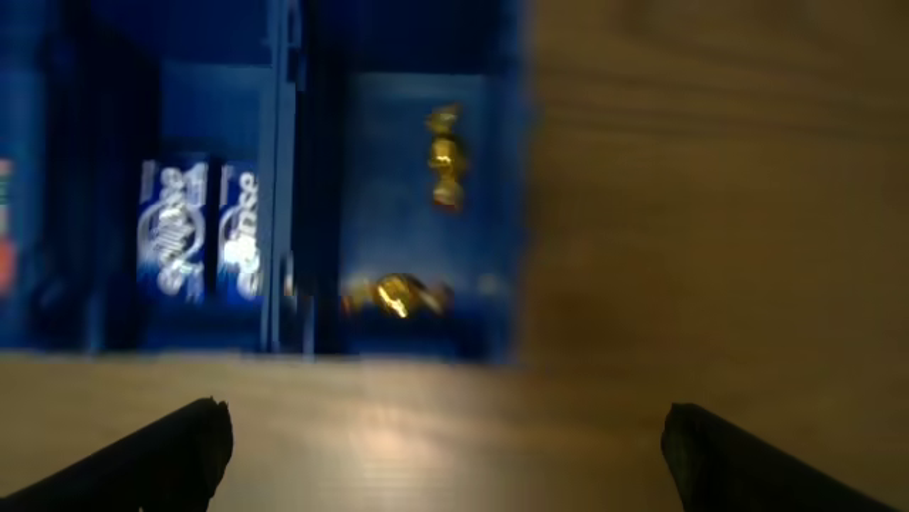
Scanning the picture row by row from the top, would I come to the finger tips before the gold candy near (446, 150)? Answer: no
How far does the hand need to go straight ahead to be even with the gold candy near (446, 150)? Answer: about 7.3 inches
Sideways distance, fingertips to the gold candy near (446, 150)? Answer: 0.3 inches to the left
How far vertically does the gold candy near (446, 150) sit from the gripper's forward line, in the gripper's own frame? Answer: 0.2 inches up
